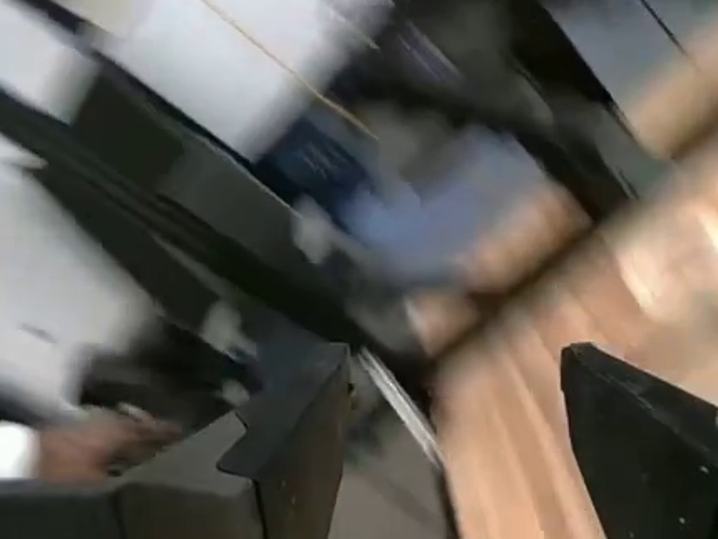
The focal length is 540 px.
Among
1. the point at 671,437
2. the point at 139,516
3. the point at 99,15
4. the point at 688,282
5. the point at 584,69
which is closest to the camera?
the point at 139,516

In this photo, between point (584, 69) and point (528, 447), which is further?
point (584, 69)

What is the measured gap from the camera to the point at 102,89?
8.450 feet

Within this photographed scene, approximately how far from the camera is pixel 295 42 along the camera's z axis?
8.698 feet

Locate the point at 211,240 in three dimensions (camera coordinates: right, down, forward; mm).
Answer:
(-166, -33, 636)

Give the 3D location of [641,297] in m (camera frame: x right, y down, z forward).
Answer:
(0.321, 0.031, 0.587)

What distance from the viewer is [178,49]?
267.1cm

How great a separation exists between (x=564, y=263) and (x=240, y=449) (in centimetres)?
70.6

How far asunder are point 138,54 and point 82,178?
2422 mm

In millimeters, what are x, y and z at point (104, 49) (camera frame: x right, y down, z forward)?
(-1198, -1043, 2675)

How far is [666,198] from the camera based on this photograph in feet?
2.098

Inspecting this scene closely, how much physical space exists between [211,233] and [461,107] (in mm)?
320

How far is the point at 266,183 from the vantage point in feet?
10.311

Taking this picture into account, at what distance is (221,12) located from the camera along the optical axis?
2568 millimetres

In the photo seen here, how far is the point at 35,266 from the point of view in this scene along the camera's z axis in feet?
8.487

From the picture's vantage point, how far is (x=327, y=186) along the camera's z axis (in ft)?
10.431

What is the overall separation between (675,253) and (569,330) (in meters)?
0.149

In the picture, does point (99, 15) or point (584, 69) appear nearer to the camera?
point (584, 69)

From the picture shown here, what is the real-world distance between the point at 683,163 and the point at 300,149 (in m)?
2.558

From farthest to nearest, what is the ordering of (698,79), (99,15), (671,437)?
(99,15)
(698,79)
(671,437)

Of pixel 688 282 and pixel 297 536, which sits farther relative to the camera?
pixel 688 282

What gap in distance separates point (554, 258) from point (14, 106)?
63.9 cm

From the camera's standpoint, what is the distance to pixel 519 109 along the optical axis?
2.001 ft
